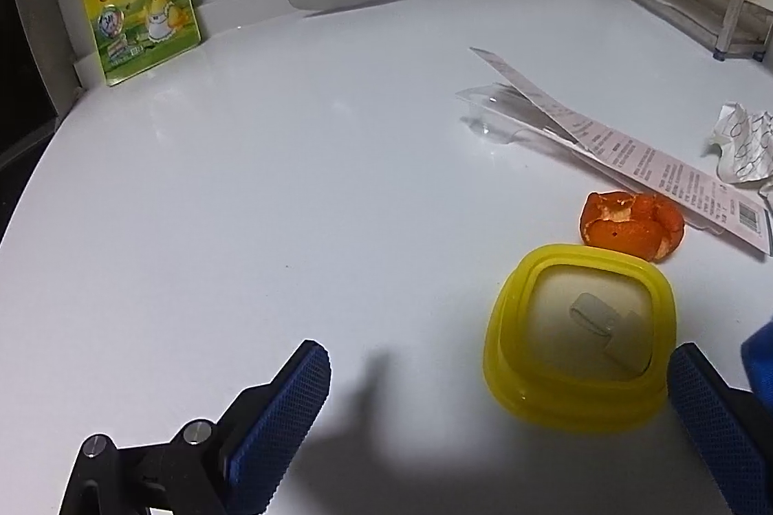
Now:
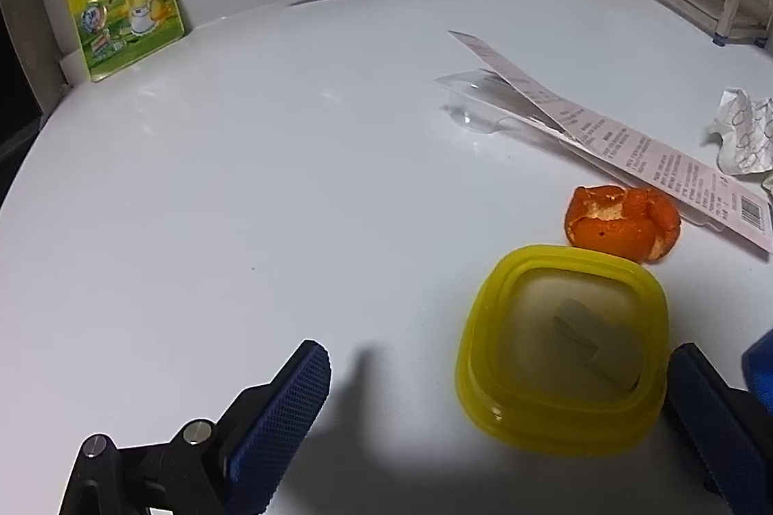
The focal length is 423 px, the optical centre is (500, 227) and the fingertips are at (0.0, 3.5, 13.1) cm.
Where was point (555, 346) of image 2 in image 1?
[573, 334]
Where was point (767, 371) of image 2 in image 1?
[764, 360]
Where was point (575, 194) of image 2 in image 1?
[589, 199]
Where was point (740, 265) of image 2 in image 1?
[738, 264]
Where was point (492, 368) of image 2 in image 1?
[519, 350]
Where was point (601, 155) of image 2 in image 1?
[611, 164]
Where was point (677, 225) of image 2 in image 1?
[681, 227]
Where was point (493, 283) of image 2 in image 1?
[518, 277]
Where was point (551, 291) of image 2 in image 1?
[570, 286]
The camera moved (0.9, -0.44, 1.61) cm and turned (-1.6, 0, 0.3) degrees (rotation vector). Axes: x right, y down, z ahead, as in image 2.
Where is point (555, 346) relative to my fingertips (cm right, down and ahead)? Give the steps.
Same point in image 1: (573, 334)
Lens distortion: small
Without the rotation = (573, 334) rotated by (1.6, 0, -0.3) degrees = (573, 321)
Disparity in y = 321 - 346 = -25 px
Pixels from centre = 321 - 227 = 94 px
Depth = (focal length · move down - pixels from centre · move ahead) / disparity = (423 · (-0.44) - 94 · 1.61) / (-25) = (-186.12 - 151.34) / (-25) = -337.46 / (-25) = 13.5 cm
Right of the camera = (x - centre x) · depth / focal length = (555 - 500) · 13.5 / 423 = 1.8 cm
Down from the camera = (y - centre y) · depth / focal length = (346 - 227) · 13.5 / 423 = 3.8 cm
Offset = (right, down, depth) - fingertips = (1.8, 3.8, 13.5) - (0.0, 3.5, 13.1) = (1.8, 0.3, 0.4) cm
If I closed now, would that point be between the fingertips? yes
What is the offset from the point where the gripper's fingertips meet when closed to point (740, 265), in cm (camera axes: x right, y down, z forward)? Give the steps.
Same point in image 1: (738, 264)
Lens distortion: large, but it has little effect on this depth
Without the rotation = (738, 264) rotated by (1.6, 0, -0.3) degrees = (738, 251)
Disparity in y = 251 - 265 = -14 px
Pixels from centre = 251 - 227 = 24 px
Depth = (focal length · move down - pixels from centre · move ahead) / disparity = (423 · (-0.44) - 24 · 1.61) / (-14) = (-186.12 - 38.64) / (-14) = -224.76 / (-14) = 16.1 cm
Right of the camera ≈ 10.4 cm
Down from the camera ≈ 1.6 cm
Offset = (right, down, depth) - fingertips = (10.4, 1.6, 16.1) - (0.0, 3.5, 13.1) = (10.4, -1.9, 3.0) cm
If I closed now, would that point be between the fingertips? no
